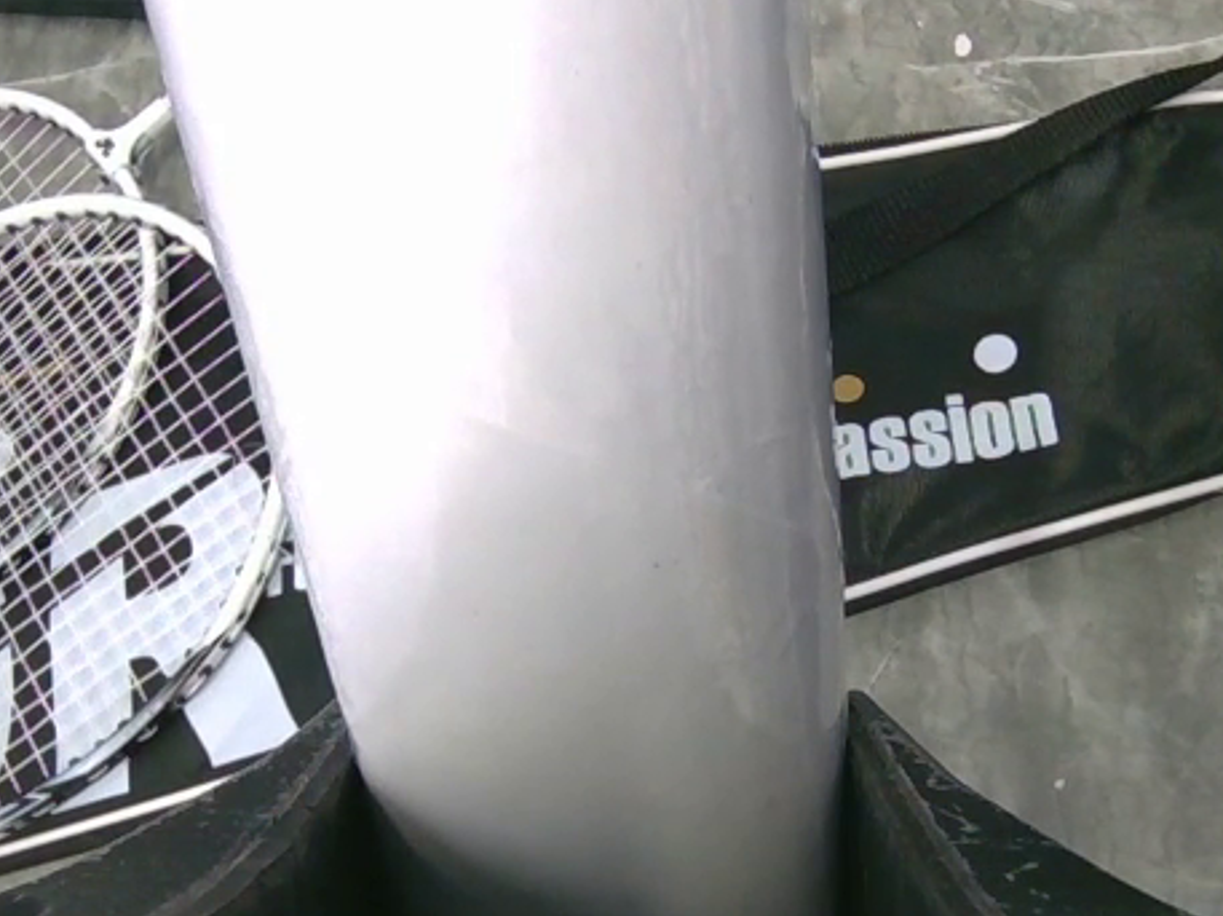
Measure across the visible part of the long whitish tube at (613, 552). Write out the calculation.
Real size ≈ 4.7 cm
Edge pixels: (310, 581), (835, 532)
Apparent size = sqrt((835 - 310)^2 + (581 - 532)^2) = 527 px
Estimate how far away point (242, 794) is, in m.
0.102
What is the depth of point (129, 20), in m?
0.434
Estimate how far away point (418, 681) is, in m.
0.099
